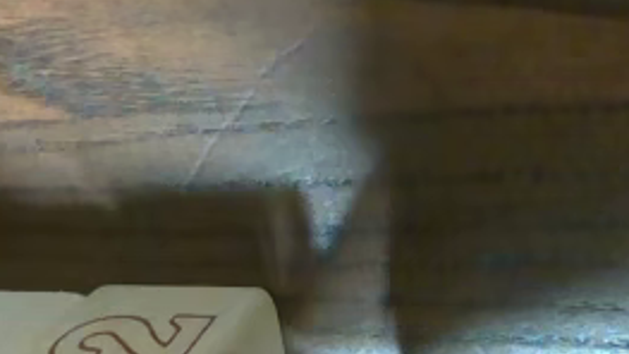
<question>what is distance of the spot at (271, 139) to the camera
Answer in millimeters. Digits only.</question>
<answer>99</answer>
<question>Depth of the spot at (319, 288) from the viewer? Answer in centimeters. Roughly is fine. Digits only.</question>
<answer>10</answer>
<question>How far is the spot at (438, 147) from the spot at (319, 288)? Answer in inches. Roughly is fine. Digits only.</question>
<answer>1</answer>
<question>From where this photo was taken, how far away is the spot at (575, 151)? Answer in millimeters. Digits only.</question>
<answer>88</answer>
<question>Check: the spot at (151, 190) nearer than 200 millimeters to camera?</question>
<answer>yep</answer>
